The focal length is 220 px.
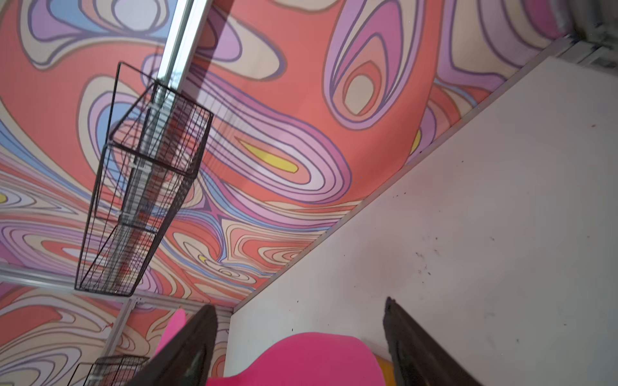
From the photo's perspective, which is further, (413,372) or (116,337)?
(116,337)

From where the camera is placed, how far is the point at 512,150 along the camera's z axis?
1.034 ft

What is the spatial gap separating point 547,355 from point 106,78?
26.68 inches

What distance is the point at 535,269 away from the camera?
0.252 meters

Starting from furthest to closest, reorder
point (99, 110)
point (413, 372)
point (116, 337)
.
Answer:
point (116, 337), point (99, 110), point (413, 372)

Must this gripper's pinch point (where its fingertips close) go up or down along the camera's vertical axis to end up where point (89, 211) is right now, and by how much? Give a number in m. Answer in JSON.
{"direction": "up", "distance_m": 0.030}

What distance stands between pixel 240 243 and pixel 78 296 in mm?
582

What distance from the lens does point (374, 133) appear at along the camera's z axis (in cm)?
43.6

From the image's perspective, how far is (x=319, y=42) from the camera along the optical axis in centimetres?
33.4

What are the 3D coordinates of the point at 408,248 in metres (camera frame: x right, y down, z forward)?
(0.201, 0.094, 0.387)

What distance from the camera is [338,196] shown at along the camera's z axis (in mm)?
547

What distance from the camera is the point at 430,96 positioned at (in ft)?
1.278

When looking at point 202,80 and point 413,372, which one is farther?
point 202,80

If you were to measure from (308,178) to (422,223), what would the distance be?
0.245m

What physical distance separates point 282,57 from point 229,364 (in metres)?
0.913

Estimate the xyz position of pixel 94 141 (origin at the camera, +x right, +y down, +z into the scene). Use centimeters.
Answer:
(-40.3, -9.6, 43.1)

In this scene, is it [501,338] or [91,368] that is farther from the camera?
[91,368]

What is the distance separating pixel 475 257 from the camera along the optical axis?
302 mm

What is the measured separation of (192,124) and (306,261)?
43.8cm

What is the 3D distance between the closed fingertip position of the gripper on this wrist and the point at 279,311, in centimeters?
61.9

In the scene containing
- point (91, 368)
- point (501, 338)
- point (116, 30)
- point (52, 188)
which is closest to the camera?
point (501, 338)

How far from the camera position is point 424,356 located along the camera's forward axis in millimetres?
65

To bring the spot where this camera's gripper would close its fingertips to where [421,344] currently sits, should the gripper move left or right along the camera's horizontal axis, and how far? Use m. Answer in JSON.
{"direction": "right", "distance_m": 0.040}

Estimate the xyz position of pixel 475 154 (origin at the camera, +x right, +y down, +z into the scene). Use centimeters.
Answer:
(29.4, -5.9, 35.4)

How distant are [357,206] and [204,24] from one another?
0.460 metres

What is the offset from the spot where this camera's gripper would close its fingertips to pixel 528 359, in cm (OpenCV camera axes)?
(24.9, 11.6, 13.7)

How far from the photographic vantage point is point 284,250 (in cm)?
69.4
